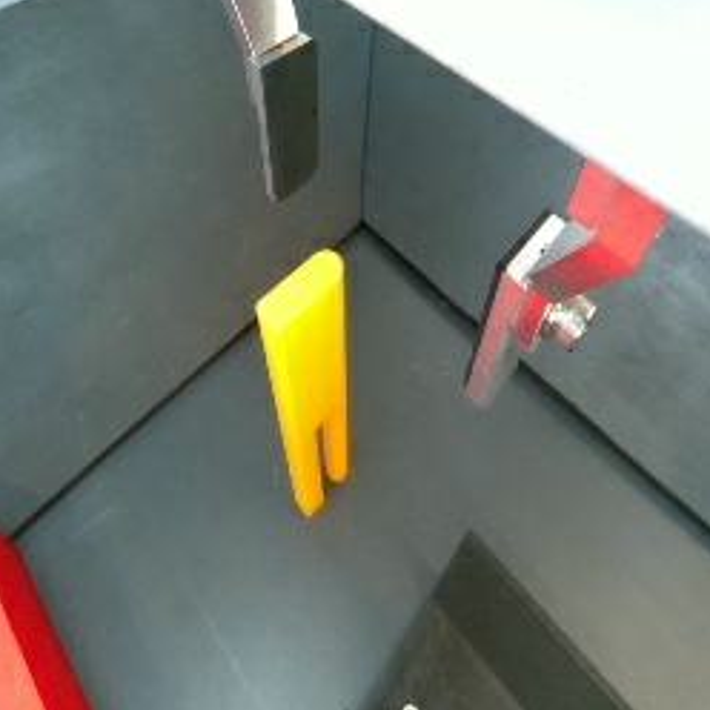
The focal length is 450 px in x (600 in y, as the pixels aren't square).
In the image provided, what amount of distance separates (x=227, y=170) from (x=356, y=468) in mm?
196

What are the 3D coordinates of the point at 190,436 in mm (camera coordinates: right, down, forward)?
(-119, 44, 323)

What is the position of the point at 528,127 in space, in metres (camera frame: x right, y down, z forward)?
(0.131, -0.129, 0.338)

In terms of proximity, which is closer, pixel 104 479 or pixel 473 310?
pixel 104 479

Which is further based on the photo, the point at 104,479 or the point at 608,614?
the point at 104,479

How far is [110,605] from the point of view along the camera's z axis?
27.1cm

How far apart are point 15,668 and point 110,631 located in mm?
57

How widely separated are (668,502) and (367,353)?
0.723ft

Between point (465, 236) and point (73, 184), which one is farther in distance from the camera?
point (465, 236)

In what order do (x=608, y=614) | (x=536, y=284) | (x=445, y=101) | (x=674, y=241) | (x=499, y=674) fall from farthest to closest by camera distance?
(x=445, y=101) > (x=674, y=241) > (x=608, y=614) > (x=499, y=674) > (x=536, y=284)

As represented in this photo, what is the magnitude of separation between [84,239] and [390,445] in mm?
234

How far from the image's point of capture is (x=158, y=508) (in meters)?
0.30

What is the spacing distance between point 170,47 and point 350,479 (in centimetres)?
26.5

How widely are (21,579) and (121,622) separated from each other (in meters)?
0.06

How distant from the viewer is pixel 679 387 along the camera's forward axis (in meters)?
0.29

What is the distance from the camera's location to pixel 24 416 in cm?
28.3

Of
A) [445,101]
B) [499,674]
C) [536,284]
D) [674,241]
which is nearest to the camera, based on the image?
[536,284]

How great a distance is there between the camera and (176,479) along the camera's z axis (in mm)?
308

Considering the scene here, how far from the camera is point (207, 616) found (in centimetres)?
26.8

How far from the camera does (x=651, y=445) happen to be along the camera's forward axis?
0.30m

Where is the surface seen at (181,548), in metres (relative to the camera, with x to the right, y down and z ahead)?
(-0.112, 0.094, 0.287)

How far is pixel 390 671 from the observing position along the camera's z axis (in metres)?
0.25

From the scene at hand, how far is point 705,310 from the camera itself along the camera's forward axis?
28.2 cm
